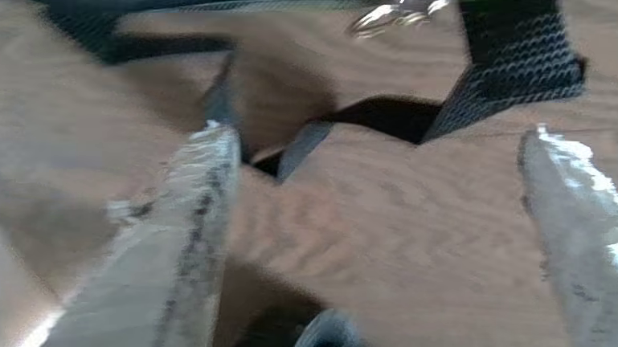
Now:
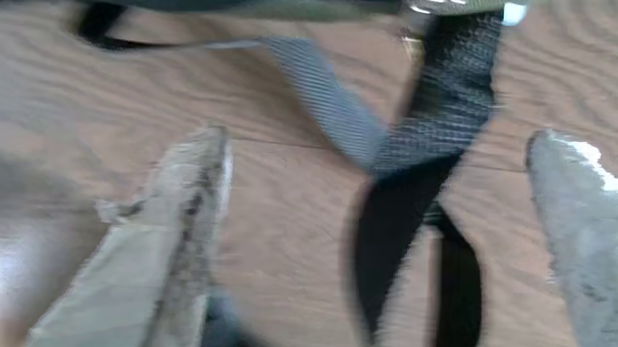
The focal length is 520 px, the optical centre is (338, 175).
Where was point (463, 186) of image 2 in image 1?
out of view
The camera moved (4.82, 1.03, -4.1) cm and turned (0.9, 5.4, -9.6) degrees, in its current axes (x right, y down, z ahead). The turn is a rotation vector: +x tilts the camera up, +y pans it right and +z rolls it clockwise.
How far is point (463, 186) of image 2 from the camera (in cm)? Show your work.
In image 1: out of view, so can't triangulate
Estimated depth ~ 31.7 cm
